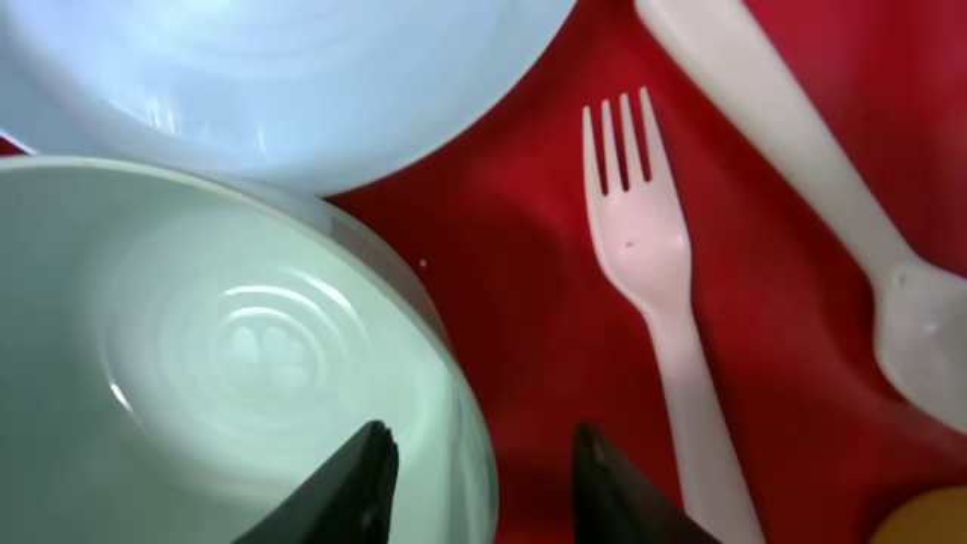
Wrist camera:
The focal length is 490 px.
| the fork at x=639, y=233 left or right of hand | Right. |
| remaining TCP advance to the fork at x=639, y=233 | 2 inches. |
